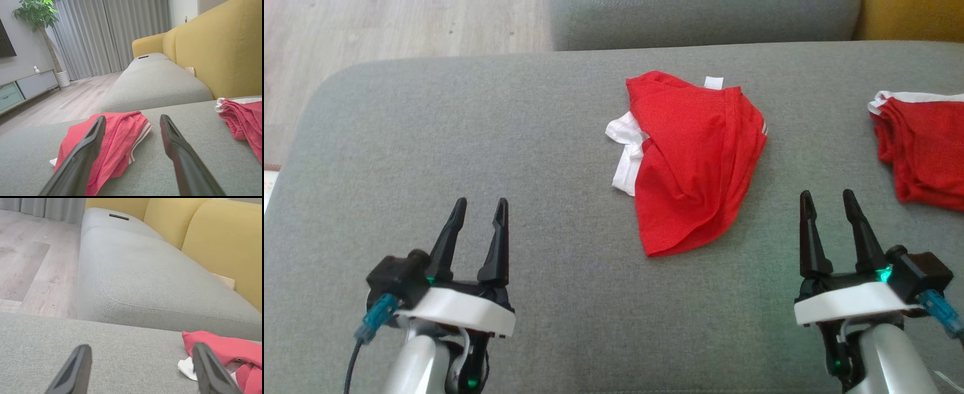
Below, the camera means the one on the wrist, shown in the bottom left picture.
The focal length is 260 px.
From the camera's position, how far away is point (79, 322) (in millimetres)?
432

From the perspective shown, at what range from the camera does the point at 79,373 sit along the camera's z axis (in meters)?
0.085

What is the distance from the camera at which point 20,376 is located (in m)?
0.270

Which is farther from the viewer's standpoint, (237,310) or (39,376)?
(237,310)

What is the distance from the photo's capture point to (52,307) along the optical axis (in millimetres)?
1256

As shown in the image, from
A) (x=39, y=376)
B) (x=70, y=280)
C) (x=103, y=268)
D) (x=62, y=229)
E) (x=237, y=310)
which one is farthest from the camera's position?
(x=62, y=229)

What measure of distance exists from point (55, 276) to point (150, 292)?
1.096 metres

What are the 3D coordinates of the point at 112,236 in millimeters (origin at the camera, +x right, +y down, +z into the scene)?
(-87, -283, 1286)

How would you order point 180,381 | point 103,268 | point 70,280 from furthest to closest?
point 70,280, point 103,268, point 180,381

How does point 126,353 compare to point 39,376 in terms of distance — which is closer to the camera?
point 39,376

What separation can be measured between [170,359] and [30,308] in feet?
3.203

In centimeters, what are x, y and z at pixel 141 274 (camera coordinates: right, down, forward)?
(3.3, -6.5, 80.5)

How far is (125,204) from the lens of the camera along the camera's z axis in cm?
285.6

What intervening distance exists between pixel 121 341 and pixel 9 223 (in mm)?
2779

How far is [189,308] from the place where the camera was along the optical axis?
0.697 m

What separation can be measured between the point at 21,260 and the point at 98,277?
118.2 cm

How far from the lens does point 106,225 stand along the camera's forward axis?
166.3 centimetres

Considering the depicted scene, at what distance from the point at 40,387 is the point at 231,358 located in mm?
224

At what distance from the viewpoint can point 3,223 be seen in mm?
2737

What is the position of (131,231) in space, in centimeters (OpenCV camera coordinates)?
(0.5, -38.1, 160.3)

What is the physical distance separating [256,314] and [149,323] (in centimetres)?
37.7

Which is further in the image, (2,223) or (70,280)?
(2,223)

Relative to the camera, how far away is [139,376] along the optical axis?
0.307 m
